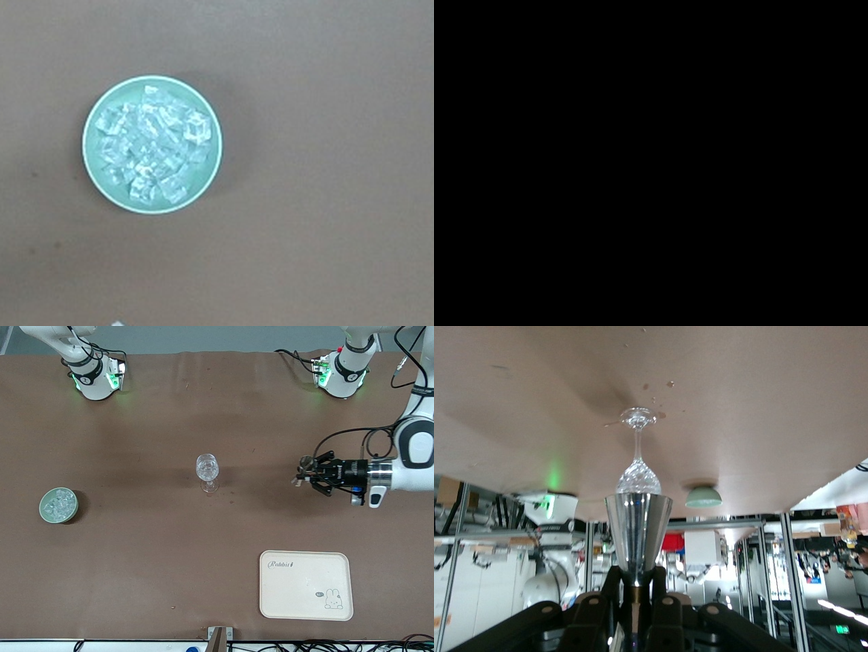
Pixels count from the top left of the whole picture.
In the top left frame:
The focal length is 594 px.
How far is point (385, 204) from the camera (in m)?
0.633
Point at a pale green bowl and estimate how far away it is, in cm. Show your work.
Position in the image: (155, 142)
Endpoints: (102, 96), (201, 194)
Size in pixels = sqrt((201 - 102)^2 + (194 - 96)^2) = 139 px
Physical size ≈ 13.5 cm
Distance from the camera = focal length * physical size / size in pixels = 594 * 13.5 / 139 = 57.7 cm
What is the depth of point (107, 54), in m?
0.603
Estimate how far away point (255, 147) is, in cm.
62.1
